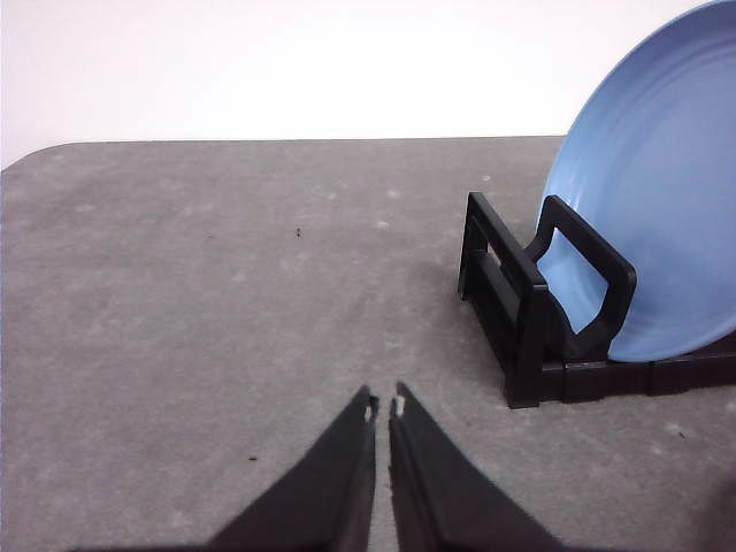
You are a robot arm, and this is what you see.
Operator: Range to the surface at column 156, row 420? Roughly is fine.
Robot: Roughly 28 cm from the viewpoint.
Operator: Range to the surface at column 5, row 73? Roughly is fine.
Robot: Roughly 65 cm from the viewpoint.
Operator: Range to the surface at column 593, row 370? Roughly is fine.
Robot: Roughly 28 cm from the viewpoint.
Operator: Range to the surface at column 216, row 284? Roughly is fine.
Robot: Roughly 39 cm from the viewpoint.
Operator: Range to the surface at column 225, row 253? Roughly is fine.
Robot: Roughly 44 cm from the viewpoint.
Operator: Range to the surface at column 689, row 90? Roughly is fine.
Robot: Roughly 31 cm from the viewpoint.
